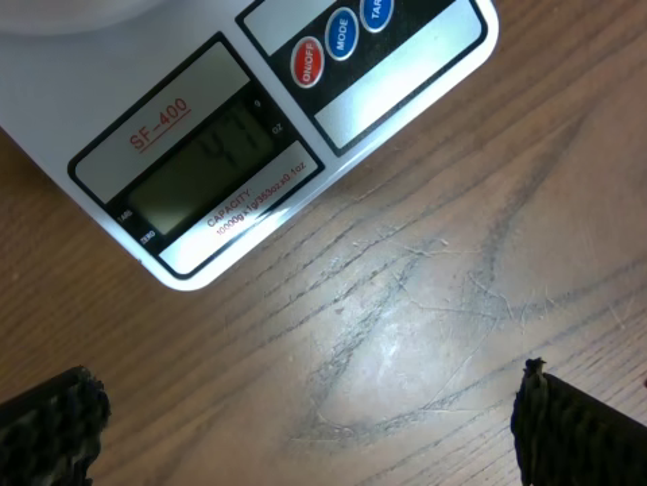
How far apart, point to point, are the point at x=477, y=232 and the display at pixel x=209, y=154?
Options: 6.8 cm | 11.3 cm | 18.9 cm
11.3 cm
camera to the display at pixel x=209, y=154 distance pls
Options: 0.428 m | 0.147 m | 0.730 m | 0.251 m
0.147 m
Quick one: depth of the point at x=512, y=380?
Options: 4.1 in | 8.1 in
8.1 in
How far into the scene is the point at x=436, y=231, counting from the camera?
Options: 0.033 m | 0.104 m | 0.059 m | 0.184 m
0.184 m
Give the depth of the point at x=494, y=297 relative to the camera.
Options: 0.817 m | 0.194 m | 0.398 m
0.194 m
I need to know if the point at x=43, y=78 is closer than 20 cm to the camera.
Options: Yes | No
Yes
